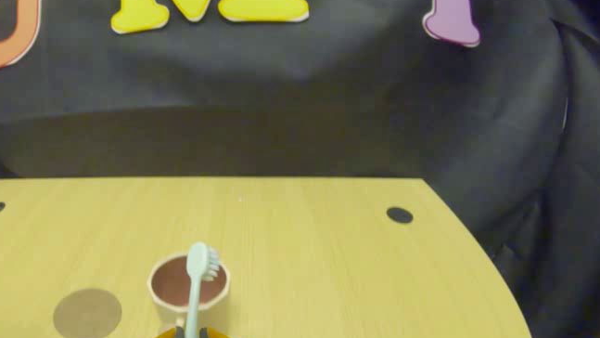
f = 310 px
The distance between the camera and the black cloth wall at (197, 110) comes out to 20 inches.
In camera coordinates, the coaster at (86, 315) has a depth of 9 inches.
Measured point to point, the black cloth wall at (197, 110) and the coaster at (86, 315) are 16 inches apart.
The distance between the lens and the surface at (123, 271) is 12 inches.
The surface at (107, 238) sits 15 inches from the camera.
Comparing how far the surface at (360, 44) and the surface at (295, 185) are from the camera, the nearer is the surface at (360, 44).
